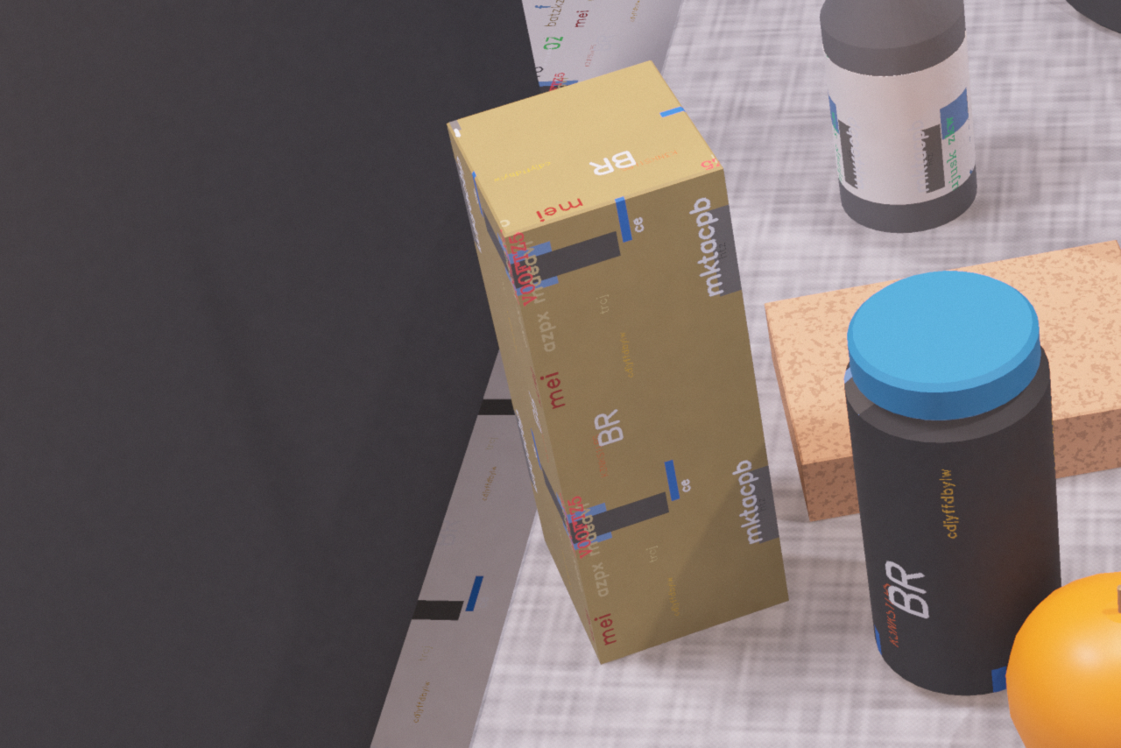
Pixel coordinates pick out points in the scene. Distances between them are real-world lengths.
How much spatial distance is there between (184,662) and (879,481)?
0.718m

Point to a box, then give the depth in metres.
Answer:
[625,355], 0.787 metres

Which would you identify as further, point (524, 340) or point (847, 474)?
point (847, 474)

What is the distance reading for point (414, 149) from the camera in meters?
1.823

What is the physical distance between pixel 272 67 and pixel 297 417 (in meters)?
0.225

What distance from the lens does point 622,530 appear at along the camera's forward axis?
2.726ft

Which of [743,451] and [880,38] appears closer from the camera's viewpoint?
[743,451]

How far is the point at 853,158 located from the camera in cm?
101.8

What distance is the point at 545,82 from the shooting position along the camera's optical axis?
234.8 cm

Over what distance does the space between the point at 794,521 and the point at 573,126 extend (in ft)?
0.648

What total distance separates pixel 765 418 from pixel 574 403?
17.8 cm

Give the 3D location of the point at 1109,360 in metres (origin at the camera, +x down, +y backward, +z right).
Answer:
(-0.005, -0.900, 0.201)

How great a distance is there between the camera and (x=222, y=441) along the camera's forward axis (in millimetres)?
1460

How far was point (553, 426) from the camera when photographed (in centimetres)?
79.6

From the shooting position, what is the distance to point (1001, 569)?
2.571ft

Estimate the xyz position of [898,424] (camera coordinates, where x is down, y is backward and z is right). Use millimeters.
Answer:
(15, -754, 104)

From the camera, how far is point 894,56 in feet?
3.196

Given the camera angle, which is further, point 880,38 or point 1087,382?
point 880,38
